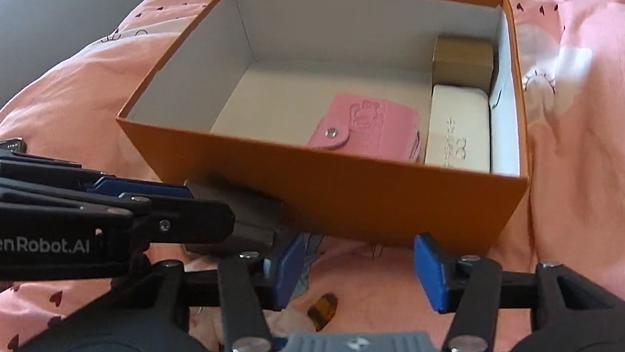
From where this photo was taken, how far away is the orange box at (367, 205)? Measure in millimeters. 244 mm
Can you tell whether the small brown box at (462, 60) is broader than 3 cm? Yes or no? yes
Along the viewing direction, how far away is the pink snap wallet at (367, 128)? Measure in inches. 11.5 in
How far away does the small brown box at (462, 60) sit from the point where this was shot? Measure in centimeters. 33.5 cm
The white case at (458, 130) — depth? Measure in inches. 12.6 in
